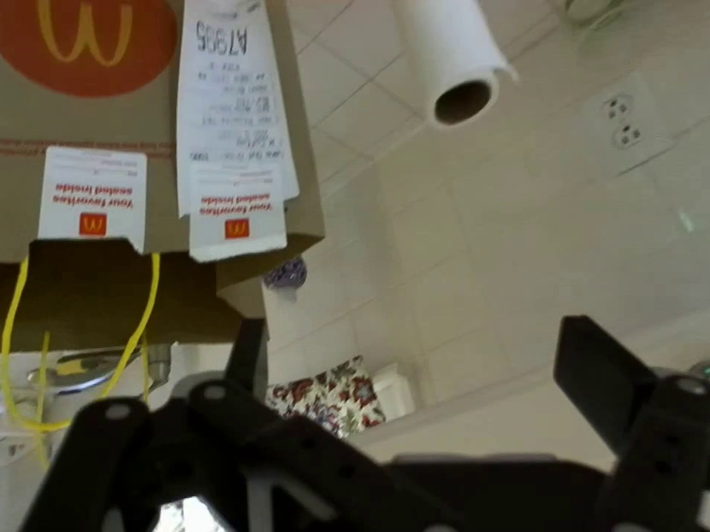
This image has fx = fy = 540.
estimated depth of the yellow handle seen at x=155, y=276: 15.8 inches
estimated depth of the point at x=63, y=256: 17.7 inches
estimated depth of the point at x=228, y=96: 15.1 inches
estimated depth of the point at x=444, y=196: 32.3 inches
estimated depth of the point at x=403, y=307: 32.6 inches
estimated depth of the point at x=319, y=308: 36.5 inches
